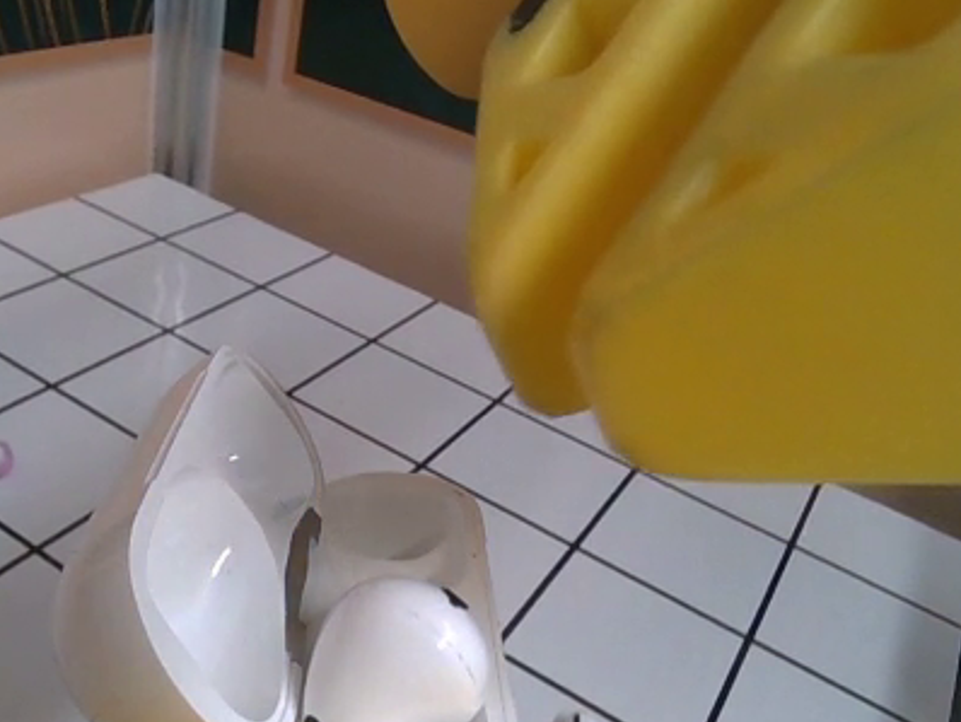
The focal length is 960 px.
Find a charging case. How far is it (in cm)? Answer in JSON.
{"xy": [206, 573], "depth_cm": 8.3}
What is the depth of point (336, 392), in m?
0.61
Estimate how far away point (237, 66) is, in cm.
82.4
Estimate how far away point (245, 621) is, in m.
0.08
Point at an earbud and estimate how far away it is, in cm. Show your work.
Position in the image: (399, 658)
Edge pixels: (310, 670), (480, 709)
Span in pixels = √((480 - 310)² + (709 - 670)²) = 174 px
Actual span ≈ 1.4 cm
Depth = focal length · actual span / span in pixels = 960 · 1.4 / 174 = 7.7 cm
